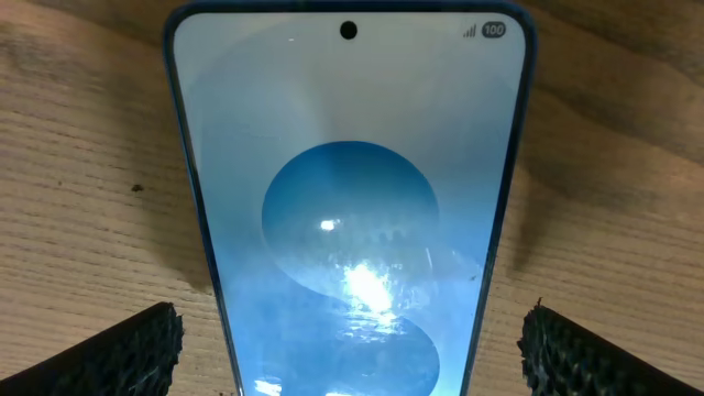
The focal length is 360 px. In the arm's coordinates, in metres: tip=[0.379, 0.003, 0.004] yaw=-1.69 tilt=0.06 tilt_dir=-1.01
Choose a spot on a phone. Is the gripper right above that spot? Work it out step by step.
Phone: pixel (347, 221)
Spot straight below the gripper: (350, 308)
Gap right in the picture ~ -0.001 m
Gap up in the picture ~ 0.028 m
Picture right, in the arm's axes = (cos(yaw), sin(yaw)) = (cos(-1.69), sin(-1.69)) = (-0.119, -0.993)
Picture up, in the arm's axes = (-sin(yaw), cos(yaw)) = (0.993, -0.119)
Move = gap right * picture right + gap up * picture up = -0.001 * (-0.119, -0.993) + 0.028 * (0.993, -0.119) = (0.028, -0.002) m
New position = tip + move = (0.379, 0.003) + (0.028, -0.002) = (0.407, 0.001) m
Distance to move = sqrt(0.028**2 + (-0.002)**2) = 0.028 m
Lined up (within 0.02 m)? 0.028 >= 0.02, so no
